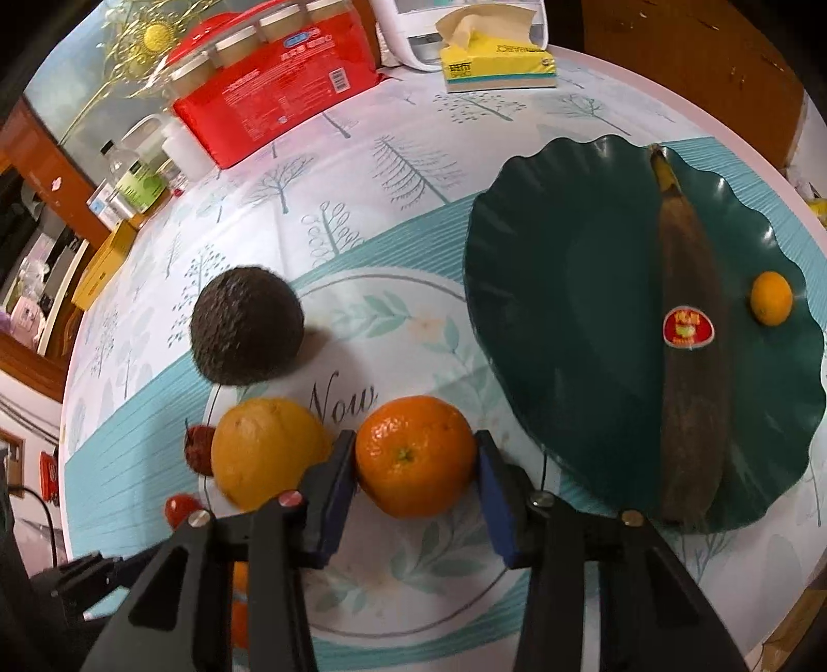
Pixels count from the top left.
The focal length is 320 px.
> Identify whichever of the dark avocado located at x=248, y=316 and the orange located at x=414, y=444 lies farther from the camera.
I'd go with the dark avocado.
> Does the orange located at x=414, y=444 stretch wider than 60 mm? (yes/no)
No
